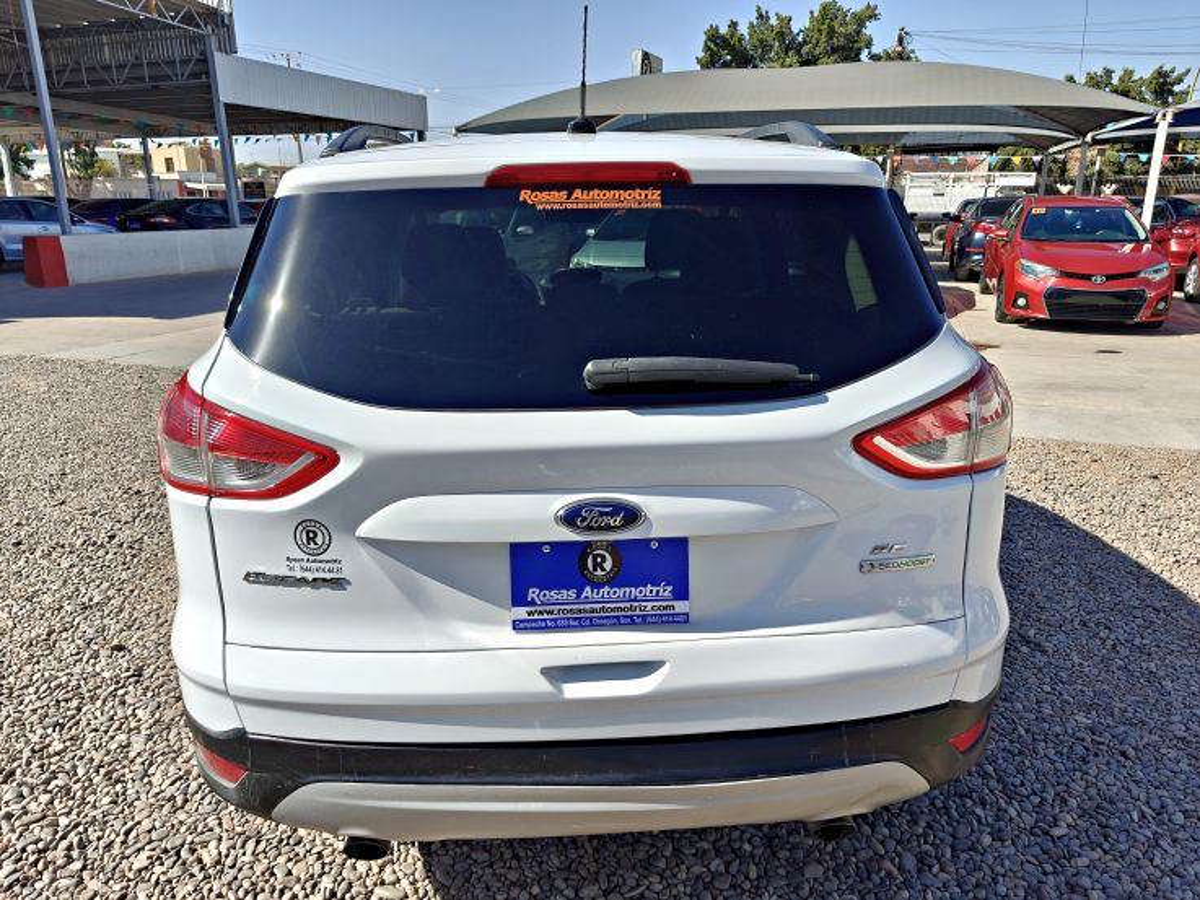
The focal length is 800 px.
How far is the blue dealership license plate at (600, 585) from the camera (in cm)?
136.2
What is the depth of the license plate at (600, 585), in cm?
136.2
